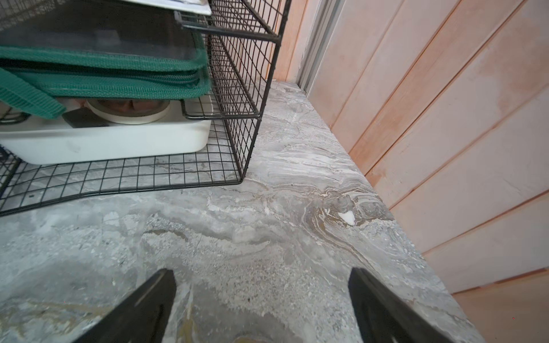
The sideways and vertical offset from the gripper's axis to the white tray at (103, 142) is 15.2 cm to the left and 2.8 cm up.
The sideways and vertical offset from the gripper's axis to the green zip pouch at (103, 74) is 11.5 cm to the left and 8.3 cm up.
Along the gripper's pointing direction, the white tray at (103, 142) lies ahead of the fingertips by 10.8 cm.
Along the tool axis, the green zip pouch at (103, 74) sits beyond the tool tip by 8.7 cm.
